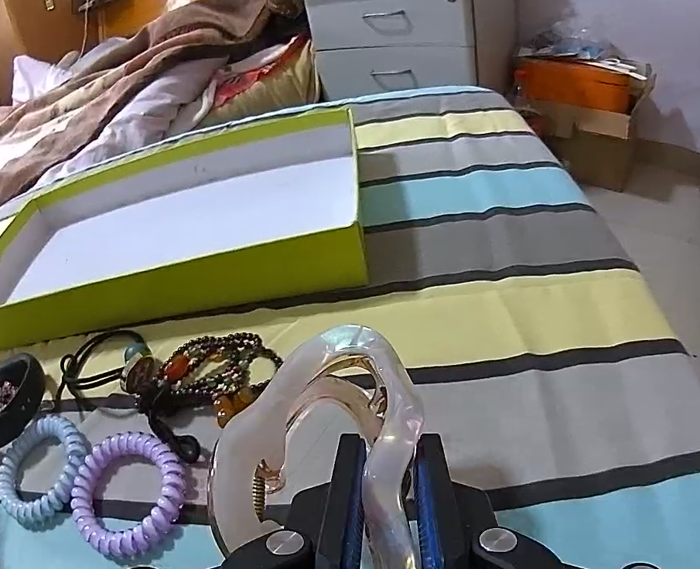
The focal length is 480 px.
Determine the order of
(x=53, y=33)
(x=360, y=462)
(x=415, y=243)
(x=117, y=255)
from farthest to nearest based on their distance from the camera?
(x=53, y=33) → (x=117, y=255) → (x=415, y=243) → (x=360, y=462)

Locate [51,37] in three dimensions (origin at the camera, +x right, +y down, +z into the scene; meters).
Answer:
(-1.406, -1.186, 1.687)

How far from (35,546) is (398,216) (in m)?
0.241

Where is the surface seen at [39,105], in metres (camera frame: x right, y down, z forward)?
(-1.024, -0.611, 1.248)

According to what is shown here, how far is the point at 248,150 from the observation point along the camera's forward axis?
0.327 meters

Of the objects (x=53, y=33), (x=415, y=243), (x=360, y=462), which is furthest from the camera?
(x=53, y=33)

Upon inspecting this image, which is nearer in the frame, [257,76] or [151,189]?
[151,189]

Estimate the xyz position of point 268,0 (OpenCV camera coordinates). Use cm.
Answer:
(-21.6, -72.5, 104.6)

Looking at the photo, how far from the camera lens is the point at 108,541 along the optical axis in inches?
5.30

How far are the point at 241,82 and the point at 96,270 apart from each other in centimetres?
84.3

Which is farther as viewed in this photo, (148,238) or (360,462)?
(148,238)

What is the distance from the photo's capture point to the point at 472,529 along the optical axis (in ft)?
0.244

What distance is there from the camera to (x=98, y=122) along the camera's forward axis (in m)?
0.842

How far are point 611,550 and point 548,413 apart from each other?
5.4 centimetres

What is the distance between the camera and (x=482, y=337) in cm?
18.2

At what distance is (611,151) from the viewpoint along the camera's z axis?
104.6cm

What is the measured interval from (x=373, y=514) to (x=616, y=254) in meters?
0.178

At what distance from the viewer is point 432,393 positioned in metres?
0.167

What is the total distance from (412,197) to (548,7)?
47.27 inches

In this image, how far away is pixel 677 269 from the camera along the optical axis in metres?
0.876

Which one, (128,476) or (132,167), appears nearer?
(128,476)

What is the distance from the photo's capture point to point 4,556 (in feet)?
0.449
